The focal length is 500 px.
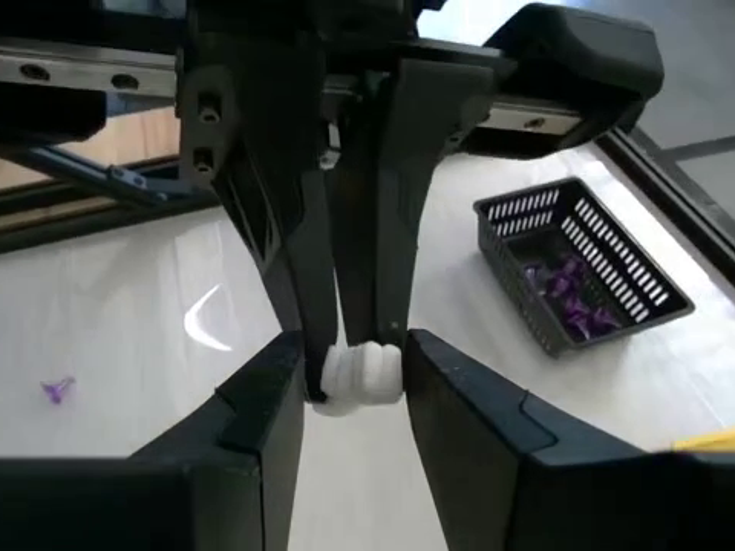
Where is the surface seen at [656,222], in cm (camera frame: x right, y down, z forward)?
(28.8, -5.3, 52.8)

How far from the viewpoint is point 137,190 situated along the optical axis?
1.483 feet

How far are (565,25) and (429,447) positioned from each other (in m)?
0.11

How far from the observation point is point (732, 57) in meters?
2.23

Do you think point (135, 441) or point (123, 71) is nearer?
point (123, 71)

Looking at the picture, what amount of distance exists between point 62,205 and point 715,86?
244.3cm

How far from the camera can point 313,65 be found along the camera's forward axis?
0.10 m

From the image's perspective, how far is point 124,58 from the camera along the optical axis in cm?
11.1

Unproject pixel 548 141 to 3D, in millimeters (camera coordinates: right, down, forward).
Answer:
(61, -45, 174)

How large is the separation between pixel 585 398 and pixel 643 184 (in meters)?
0.27

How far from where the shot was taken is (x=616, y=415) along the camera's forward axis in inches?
15.80

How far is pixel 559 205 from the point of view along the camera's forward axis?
491 millimetres

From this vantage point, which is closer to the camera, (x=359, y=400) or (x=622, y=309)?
(x=359, y=400)

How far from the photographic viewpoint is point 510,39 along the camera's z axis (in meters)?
0.15

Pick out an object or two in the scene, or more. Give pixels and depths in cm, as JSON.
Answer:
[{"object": "black basket", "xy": [574, 267], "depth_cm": 47.8}, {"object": "white trinket", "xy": [360, 375], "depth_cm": 10.3}]

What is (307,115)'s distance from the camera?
0.349 ft

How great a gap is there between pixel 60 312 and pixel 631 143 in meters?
0.61

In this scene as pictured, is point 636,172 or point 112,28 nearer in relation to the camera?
point 112,28
